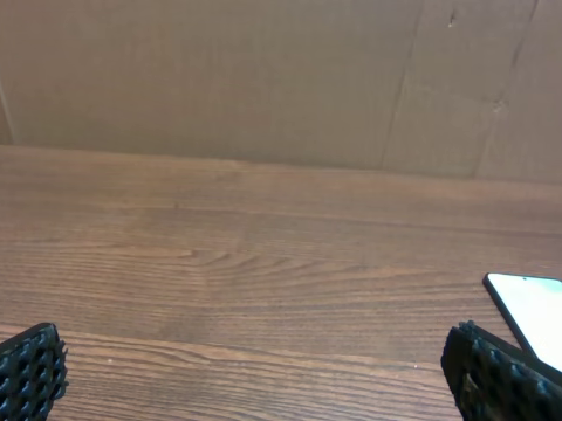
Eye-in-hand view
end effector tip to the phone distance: 34.6 centimeters.
